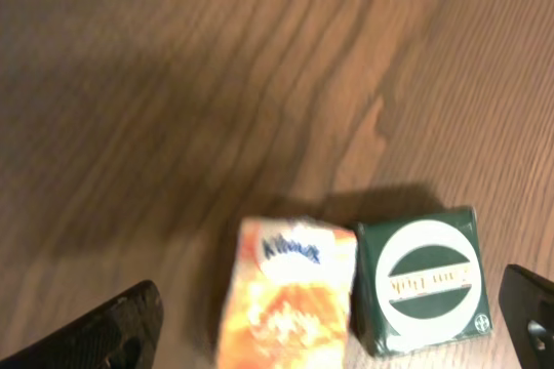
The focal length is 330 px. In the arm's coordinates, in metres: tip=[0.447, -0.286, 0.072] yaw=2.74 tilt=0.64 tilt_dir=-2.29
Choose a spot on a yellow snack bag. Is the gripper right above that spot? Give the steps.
Yellow snack bag: pixel (286, 314)
Going straight down, the gripper lands at: (294, 283)
Gap right in the picture ≈ -0.003 m
Gap up in the picture ≈ -0.012 m
Picture right, in the arm's axes = (cos(yaw), sin(yaw)) = (cos(2.74), sin(2.74)) = (-0.920, 0.391)
Picture up, in the arm's axes = (-sin(yaw), cos(yaw)) = (-0.391, -0.920)
Move = gap right × picture right + gap up × picture up = -0.003 × (-0.920, 0.391) + (-0.012) × (-0.391, -0.920) = (0.007, 0.010) m
Target = tip + move = (0.447, -0.286) + (0.007, 0.010) = (0.454, -0.276) m
Distance to move = √(0.007² + 0.010²) = 0.012 m
Lined up (within 0.02 m)? 0.012 < 0.02, so yes
